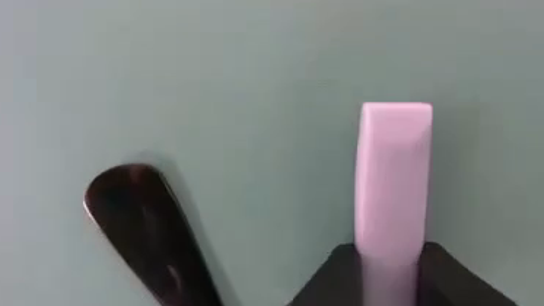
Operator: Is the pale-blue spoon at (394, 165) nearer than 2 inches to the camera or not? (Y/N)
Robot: N
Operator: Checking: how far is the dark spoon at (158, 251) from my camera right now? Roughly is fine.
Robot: 4 inches
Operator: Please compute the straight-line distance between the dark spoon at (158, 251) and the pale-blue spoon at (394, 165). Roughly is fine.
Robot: 2 inches
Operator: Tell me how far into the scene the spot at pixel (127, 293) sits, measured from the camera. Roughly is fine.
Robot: 4 inches
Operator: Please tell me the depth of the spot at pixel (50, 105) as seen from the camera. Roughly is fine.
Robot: 4 inches
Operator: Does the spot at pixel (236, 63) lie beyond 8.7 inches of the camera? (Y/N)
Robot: N
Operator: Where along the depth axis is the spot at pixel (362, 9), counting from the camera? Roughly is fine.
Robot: 4 inches
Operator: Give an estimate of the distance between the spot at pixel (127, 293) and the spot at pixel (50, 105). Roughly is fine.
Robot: 2 inches
